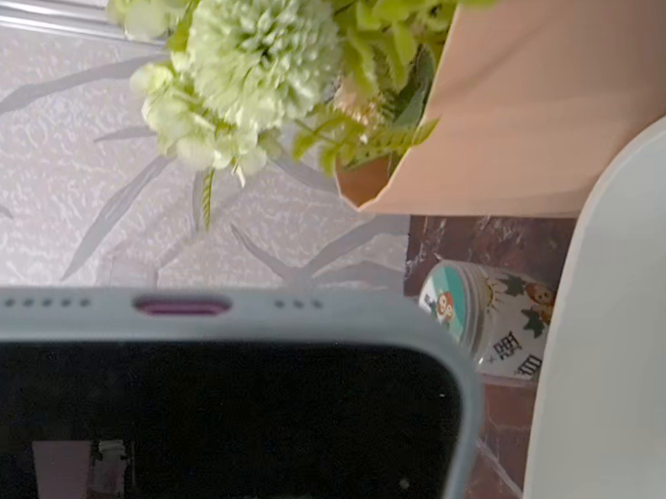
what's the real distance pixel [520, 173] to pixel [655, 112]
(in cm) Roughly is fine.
6 centimetres

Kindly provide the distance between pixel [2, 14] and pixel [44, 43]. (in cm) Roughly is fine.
7 centimetres

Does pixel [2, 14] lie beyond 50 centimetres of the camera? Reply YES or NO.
YES

